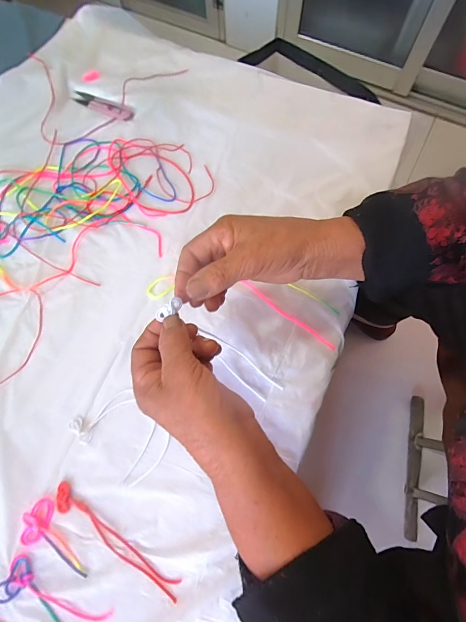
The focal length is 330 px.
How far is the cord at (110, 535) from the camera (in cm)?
30.7
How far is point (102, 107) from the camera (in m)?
0.475
